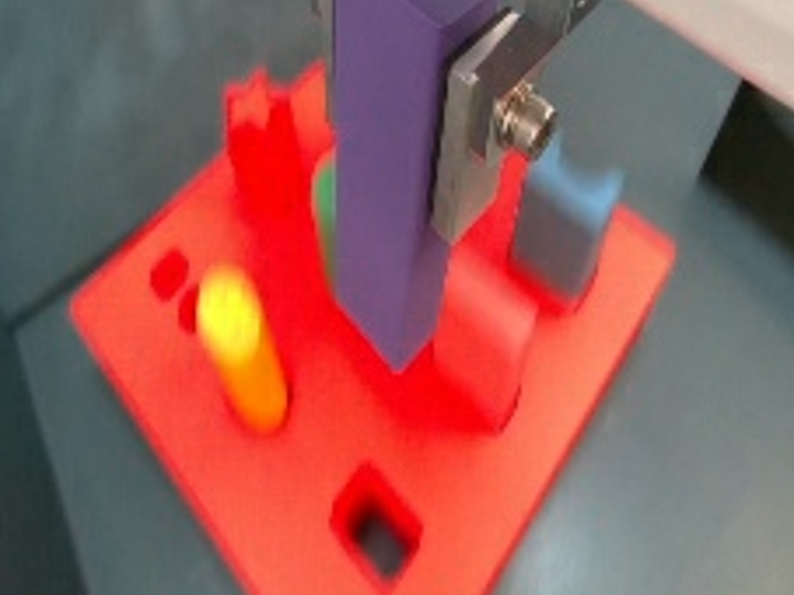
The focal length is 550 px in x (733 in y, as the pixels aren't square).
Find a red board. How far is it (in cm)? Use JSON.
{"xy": [285, 509], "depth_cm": 24.0}
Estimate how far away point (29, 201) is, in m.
0.347
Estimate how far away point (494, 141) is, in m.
0.116
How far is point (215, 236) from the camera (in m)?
0.309
